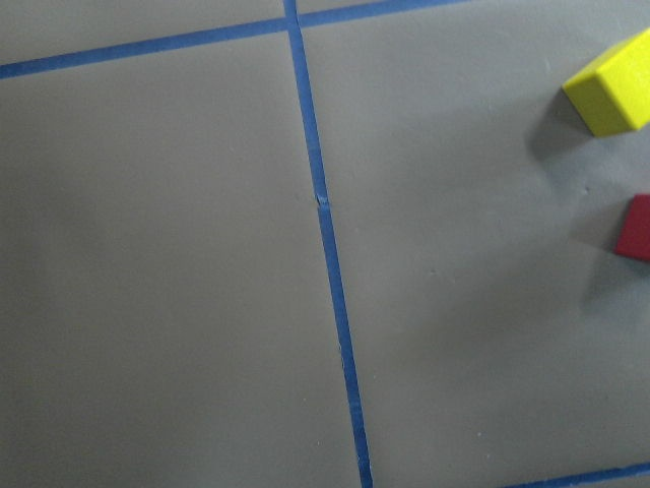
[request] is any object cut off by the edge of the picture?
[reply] yes, on the right side
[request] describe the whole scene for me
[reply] it's a view down onto a plain gray surface divided up by thin blue lines that look like tape. a bright yellow block sits at the upper right with a dark red one below it, both partly out of frame and casting soft shadows. the left side is empty apart from the lines.
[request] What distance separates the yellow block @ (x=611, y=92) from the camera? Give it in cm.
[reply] Somewhere near 31 cm.
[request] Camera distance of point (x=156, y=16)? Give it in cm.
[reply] Its depth is about 35 cm.
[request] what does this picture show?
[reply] a gray surface marked with blue lines, with a yellow block and part of a red block at the right edge.
